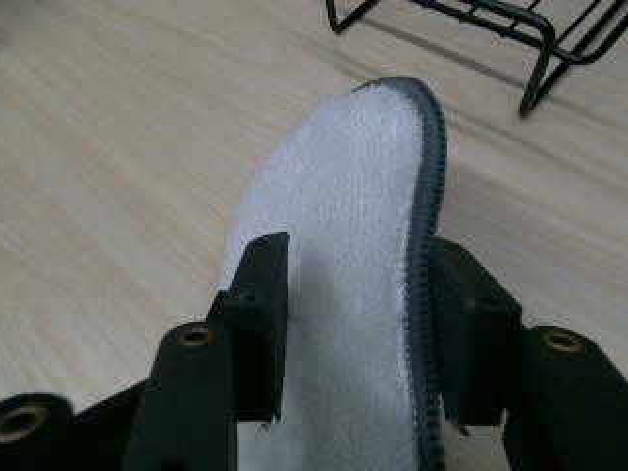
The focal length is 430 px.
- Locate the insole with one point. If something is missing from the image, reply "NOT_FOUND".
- 356,226
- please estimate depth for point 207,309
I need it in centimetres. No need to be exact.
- That's 16 cm.
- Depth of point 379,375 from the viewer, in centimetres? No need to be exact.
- Depth: 9 cm.
